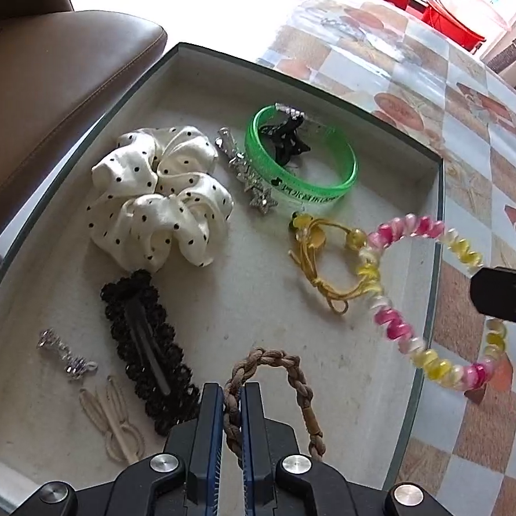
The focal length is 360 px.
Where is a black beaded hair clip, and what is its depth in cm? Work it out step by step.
Location: (140, 327)
Opposite edges: (125, 364), (174, 343)
Span in pixels = √((174 - 125)² + (364 - 343)²) = 53 px
True span ≈ 2.6 cm
Depth = focal length × true span / span in pixels = 360 × 2.6 / 53 = 17.7 cm
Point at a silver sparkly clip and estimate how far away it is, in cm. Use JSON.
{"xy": [76, 367], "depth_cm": 16.6}
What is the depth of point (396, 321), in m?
0.11
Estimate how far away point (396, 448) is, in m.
0.15
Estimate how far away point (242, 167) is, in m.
0.21
